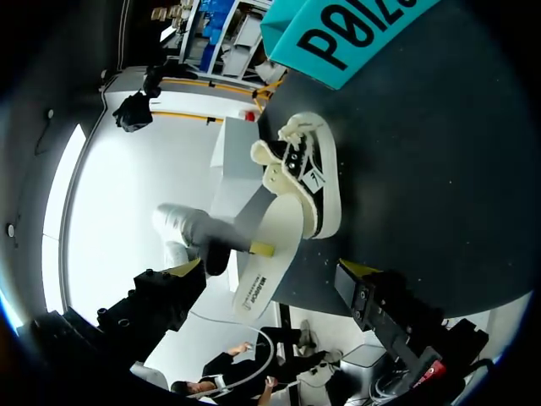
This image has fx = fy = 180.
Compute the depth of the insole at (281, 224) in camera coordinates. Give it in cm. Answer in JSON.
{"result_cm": 30.2}

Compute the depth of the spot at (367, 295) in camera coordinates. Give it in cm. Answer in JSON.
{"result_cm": 6.3}

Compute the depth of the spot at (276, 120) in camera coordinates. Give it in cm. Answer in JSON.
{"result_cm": 54.1}

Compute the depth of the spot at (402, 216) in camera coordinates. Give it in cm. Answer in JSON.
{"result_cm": 18.5}

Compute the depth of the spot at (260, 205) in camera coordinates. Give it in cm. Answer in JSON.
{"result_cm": 61.1}

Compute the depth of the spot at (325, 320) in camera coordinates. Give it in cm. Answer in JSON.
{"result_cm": 114.2}

